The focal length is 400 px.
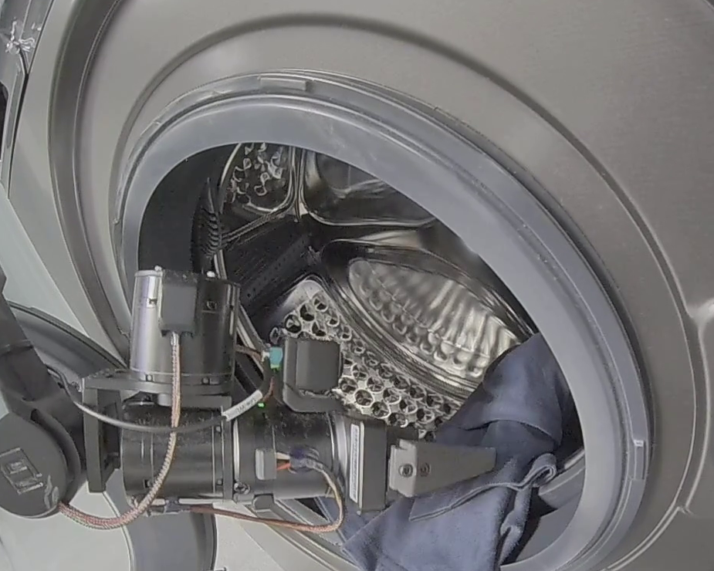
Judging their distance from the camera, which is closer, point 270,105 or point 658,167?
point 658,167

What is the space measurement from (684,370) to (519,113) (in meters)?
0.084

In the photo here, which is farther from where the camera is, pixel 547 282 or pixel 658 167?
pixel 547 282

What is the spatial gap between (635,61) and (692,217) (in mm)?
38

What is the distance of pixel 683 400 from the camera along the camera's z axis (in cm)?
9.2

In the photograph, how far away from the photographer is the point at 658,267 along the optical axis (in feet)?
0.284

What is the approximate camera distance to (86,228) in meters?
0.270

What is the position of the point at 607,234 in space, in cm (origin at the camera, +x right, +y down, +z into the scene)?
(6.3, -1.6, 9.2)

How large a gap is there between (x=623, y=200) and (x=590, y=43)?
3.8cm

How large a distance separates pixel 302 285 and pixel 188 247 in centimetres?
28.3

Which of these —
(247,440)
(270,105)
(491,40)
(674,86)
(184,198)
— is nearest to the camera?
(674,86)

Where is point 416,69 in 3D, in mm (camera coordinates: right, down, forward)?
(14, -58, 103)

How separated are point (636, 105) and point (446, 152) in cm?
4.8

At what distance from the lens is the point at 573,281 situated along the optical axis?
96mm

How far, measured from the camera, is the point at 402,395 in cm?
52.3

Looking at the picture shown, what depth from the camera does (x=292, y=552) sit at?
37.9cm

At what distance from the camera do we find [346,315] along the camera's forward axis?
57.5cm

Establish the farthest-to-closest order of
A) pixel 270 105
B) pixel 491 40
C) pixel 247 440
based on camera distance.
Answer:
pixel 247 440, pixel 270 105, pixel 491 40

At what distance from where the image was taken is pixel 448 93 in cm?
10.1

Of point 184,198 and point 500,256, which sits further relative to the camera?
point 184,198

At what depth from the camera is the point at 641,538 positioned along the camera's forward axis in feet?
0.387

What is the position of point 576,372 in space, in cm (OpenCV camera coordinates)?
(6.6, 2.4, 10.8)

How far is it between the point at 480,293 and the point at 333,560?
12.59 inches
